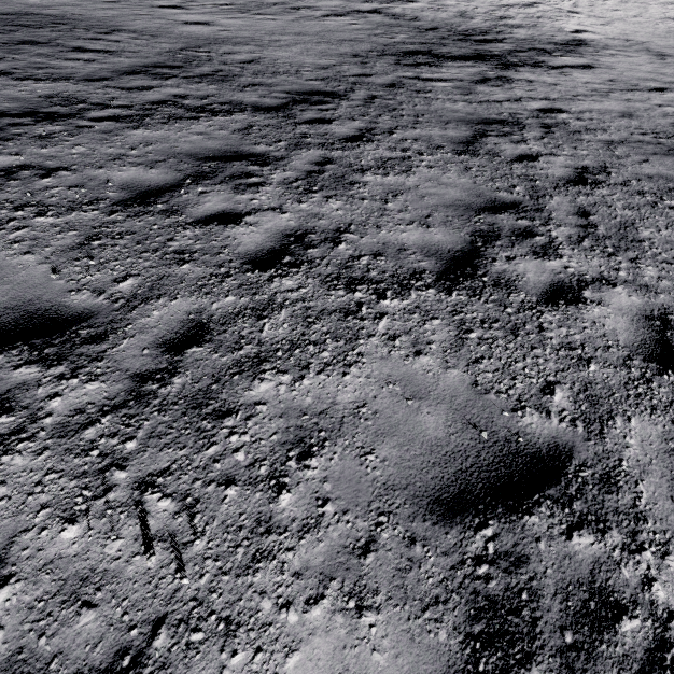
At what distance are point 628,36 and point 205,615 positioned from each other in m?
28.2

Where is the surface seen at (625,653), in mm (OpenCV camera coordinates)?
(1544, 1692, 1864)

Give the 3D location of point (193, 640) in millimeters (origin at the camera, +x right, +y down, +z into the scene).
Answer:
(-727, 1531, 1758)

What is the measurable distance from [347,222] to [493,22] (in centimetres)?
1965

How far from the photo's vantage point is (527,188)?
5655 millimetres

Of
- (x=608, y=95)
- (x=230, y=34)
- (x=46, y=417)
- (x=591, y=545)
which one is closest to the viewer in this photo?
(x=591, y=545)

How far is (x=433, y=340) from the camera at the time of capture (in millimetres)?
3225

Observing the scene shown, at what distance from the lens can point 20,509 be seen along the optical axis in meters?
2.06

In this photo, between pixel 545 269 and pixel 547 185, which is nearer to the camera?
pixel 545 269

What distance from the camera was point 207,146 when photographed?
18.8 ft

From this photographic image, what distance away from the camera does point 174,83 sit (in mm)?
7917

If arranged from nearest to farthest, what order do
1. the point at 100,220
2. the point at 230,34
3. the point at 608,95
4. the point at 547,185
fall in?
the point at 100,220
the point at 547,185
the point at 608,95
the point at 230,34

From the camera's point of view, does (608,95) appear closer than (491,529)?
No

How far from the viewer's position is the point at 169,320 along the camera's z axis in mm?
3121

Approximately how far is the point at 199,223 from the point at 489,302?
3498mm

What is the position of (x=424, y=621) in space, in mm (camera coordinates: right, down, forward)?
(474, 1538, 1879)

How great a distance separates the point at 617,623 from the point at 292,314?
3.02 m

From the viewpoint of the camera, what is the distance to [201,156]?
18.0 ft

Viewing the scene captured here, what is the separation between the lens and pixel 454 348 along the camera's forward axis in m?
3.19

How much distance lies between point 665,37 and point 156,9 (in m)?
25.5

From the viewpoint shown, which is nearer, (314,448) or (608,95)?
(314,448)

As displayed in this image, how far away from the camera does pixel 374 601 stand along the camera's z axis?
75.5 inches

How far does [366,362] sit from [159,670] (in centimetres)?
221
